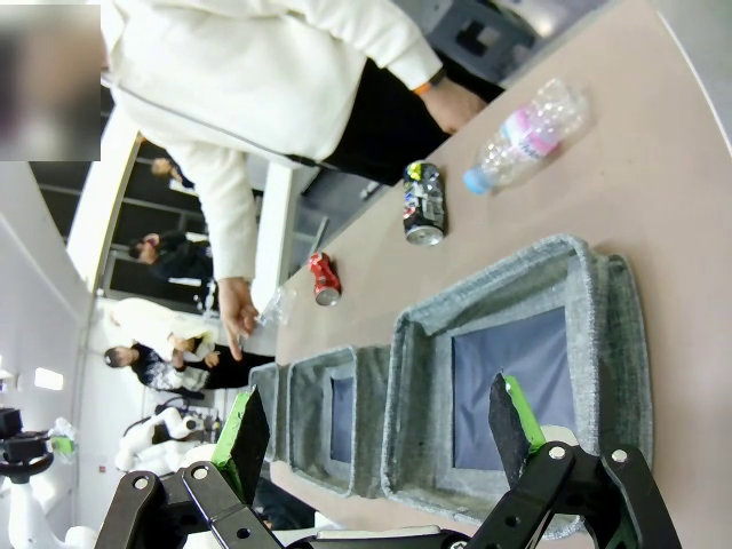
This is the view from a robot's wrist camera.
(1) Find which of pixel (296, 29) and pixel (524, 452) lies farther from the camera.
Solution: pixel (296, 29)
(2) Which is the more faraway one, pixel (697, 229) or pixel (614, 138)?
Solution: pixel (614, 138)
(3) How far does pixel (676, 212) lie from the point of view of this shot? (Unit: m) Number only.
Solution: 0.265
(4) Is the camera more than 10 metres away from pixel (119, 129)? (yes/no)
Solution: no
